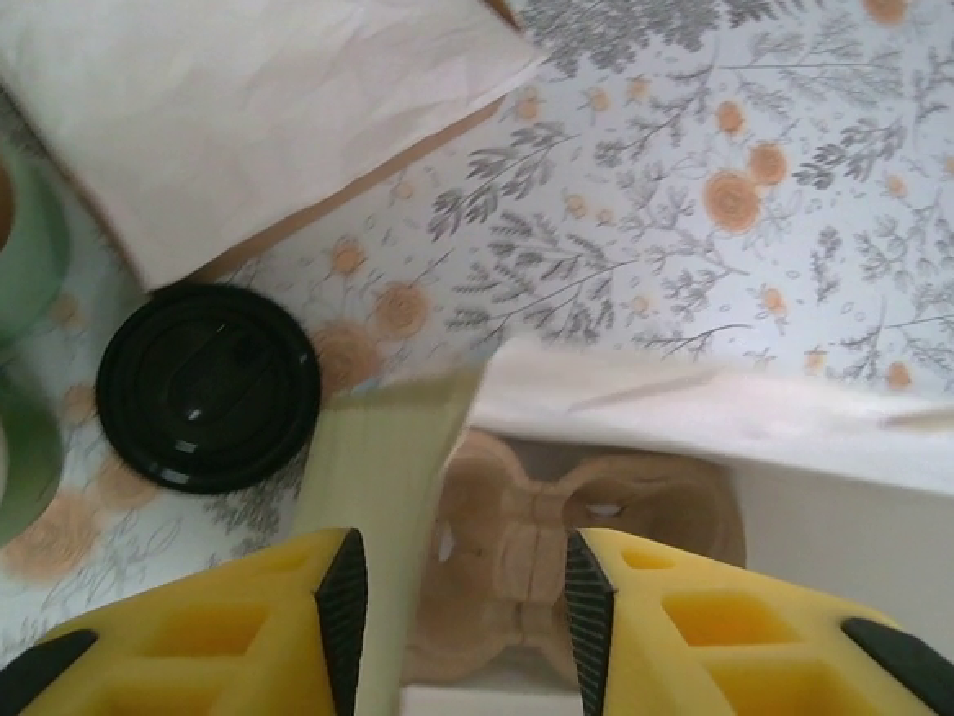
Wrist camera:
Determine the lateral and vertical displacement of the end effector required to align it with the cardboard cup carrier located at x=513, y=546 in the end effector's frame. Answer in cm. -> right: 2.4 cm / down: 14.9 cm
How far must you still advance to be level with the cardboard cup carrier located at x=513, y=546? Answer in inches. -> about 5.9 in
